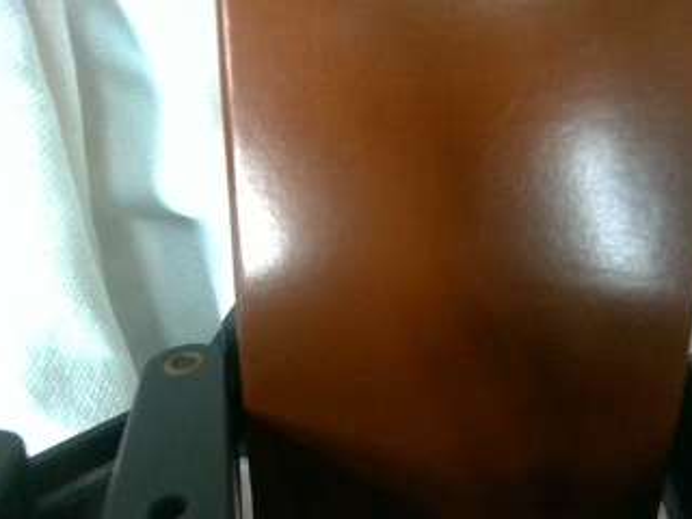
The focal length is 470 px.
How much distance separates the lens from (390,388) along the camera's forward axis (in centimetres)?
6.9

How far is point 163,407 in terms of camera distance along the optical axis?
0.217 ft

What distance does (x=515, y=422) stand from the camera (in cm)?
6.7

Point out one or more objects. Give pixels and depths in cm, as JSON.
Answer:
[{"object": "glossy brown box", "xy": [474, 249], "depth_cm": 6.3}]

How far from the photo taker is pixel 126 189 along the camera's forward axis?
4.46 inches

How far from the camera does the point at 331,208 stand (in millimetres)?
64

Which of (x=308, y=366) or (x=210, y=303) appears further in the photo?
(x=210, y=303)

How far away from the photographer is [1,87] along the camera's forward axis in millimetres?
83

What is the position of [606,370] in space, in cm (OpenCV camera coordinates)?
(3.7, 1.6, 6.4)

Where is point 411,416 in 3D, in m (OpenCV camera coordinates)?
(0.010, 0.023, 0.069)

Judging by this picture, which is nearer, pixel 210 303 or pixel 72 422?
pixel 72 422

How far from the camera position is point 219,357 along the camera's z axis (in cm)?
7.7

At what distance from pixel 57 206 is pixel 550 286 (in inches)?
3.32

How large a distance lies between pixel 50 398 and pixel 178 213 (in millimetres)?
47

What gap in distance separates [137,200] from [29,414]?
0.05m

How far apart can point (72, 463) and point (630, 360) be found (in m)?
0.08

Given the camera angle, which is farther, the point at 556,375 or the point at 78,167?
the point at 78,167

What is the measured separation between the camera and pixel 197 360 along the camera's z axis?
0.08m
